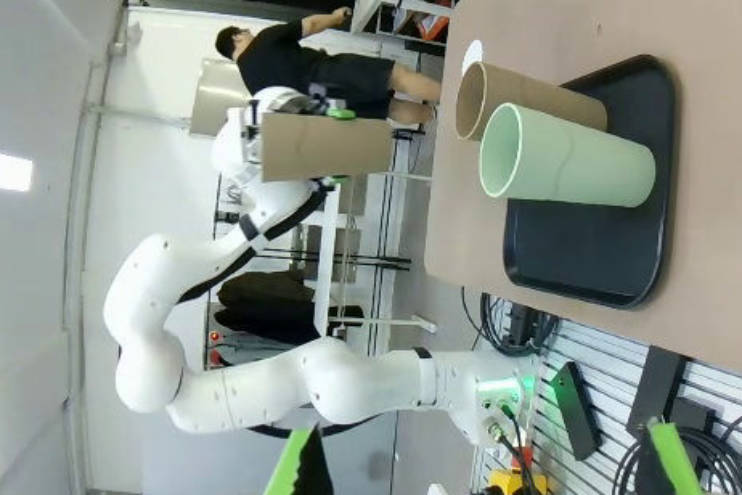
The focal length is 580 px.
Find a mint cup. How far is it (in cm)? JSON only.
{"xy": [538, 155], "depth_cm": 48.1}
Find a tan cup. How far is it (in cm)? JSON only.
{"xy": [489, 85], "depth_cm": 55.6}
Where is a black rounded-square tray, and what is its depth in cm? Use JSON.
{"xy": [599, 254], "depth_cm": 62.6}
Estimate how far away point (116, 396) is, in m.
4.01
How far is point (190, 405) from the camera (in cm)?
90.7
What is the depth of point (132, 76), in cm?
382.8
